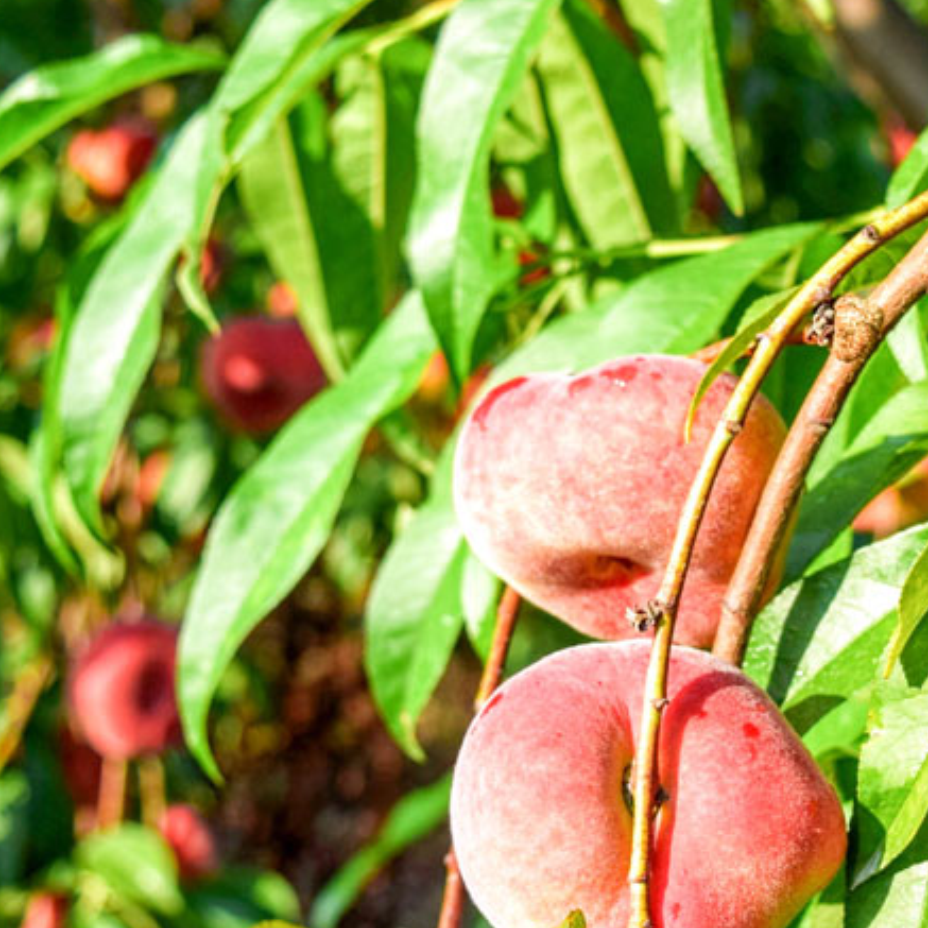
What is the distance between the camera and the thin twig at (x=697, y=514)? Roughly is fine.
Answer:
555 millimeters
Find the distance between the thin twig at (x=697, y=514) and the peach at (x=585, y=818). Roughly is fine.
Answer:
57 millimeters
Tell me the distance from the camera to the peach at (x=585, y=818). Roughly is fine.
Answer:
568 millimeters
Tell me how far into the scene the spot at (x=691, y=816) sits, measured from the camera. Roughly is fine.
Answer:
563 millimeters
